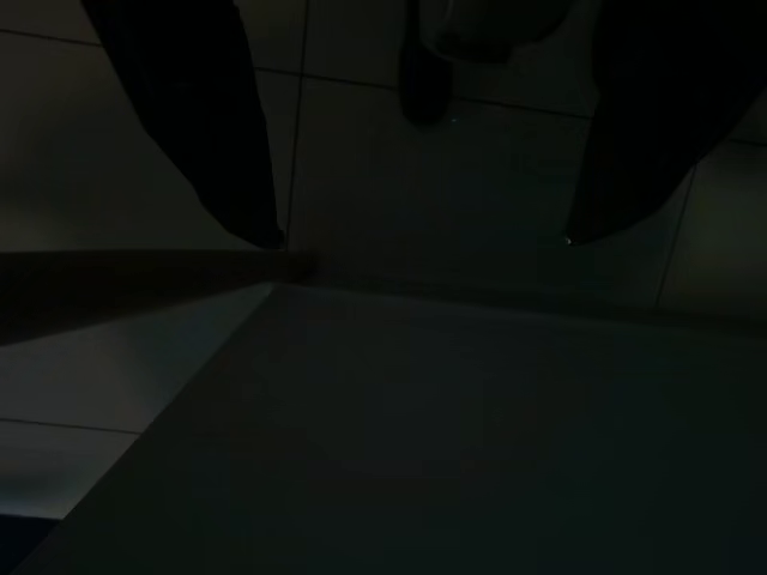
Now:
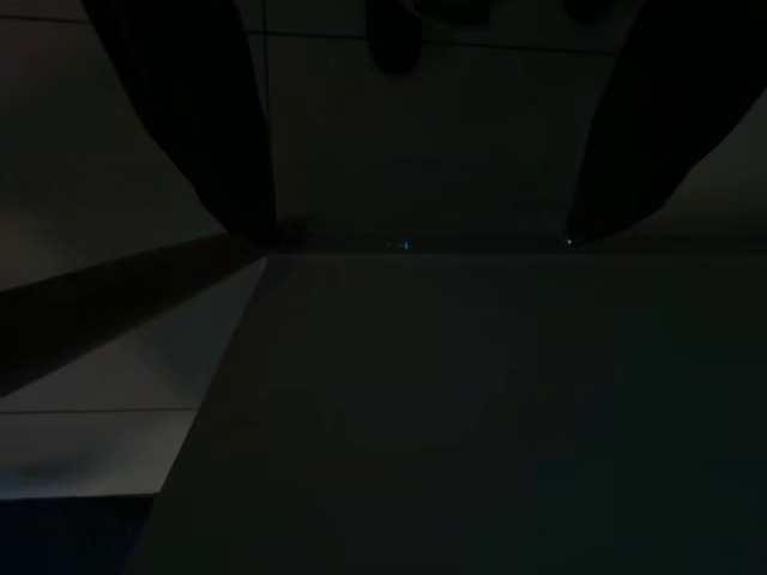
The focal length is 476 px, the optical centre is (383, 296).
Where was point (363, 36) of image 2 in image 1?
[395, 87]
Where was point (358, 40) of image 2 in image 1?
[390, 90]
